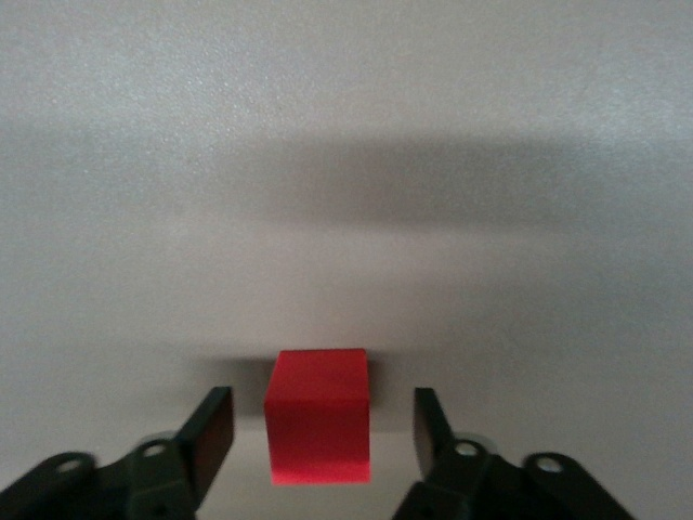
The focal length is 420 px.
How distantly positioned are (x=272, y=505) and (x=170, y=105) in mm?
165

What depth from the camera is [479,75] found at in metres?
0.133

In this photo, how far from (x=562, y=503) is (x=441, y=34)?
0.429ft

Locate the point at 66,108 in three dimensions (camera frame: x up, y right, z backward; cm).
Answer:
(5.1, -9.4, -13.7)

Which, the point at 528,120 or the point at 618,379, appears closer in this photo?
the point at 528,120

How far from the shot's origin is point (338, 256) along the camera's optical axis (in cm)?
14.9

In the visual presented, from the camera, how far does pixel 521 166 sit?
0.457ft

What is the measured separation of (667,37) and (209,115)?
0.146 metres

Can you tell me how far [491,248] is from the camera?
14.6 cm

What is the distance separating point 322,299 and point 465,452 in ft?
0.229

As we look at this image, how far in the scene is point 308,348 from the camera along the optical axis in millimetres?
160

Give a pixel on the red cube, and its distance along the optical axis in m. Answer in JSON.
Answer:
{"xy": [321, 428], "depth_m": 0.136}

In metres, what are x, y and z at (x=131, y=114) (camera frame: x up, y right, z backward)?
(0.050, -0.072, -0.137)

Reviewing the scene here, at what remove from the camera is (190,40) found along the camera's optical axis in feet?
0.431

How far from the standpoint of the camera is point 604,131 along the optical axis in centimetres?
13.7

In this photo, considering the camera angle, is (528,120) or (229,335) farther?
(229,335)

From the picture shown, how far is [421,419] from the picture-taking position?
13.6 centimetres
